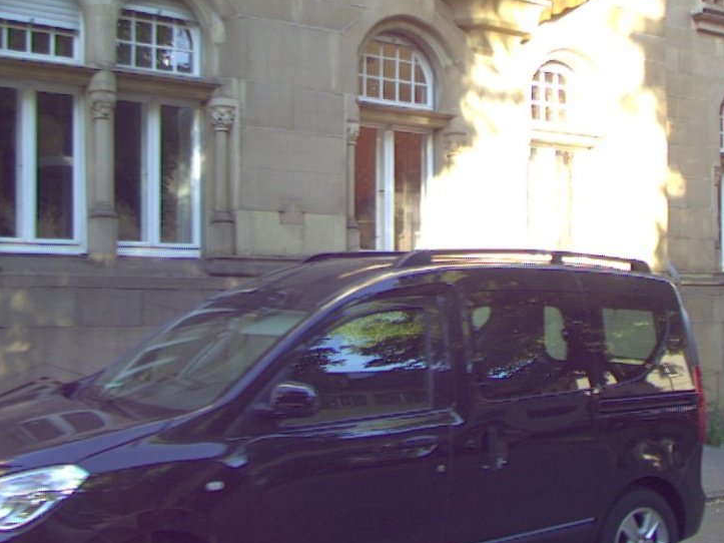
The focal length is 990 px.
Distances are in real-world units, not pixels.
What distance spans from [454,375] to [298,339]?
86cm

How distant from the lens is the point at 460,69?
30.5ft

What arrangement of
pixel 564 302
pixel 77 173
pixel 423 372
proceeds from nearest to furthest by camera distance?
pixel 423 372, pixel 564 302, pixel 77 173

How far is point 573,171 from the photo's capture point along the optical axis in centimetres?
1047

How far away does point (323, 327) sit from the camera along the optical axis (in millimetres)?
4405

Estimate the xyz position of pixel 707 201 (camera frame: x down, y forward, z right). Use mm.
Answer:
(-752, 11500, 3883)

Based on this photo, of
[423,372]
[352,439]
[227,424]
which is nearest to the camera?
[227,424]

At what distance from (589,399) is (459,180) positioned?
168 inches

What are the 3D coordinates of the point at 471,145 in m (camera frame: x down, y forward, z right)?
(-1.11, 9.22, 0.99)

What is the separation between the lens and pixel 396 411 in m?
4.48

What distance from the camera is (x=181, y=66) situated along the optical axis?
8114 mm

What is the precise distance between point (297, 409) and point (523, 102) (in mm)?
6593

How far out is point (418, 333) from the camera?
467cm

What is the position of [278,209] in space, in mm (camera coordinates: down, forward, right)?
(-479, 8026, -693)

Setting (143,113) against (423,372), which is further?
(143,113)

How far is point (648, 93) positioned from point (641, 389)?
5.82 metres

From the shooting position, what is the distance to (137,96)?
25.1 ft

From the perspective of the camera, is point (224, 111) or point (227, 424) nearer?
point (227, 424)

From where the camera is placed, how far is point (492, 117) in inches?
370

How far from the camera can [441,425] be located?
4654 millimetres

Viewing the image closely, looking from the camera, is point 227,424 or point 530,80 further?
point 530,80

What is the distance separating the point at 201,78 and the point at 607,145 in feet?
15.0

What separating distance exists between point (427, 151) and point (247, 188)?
2144 mm
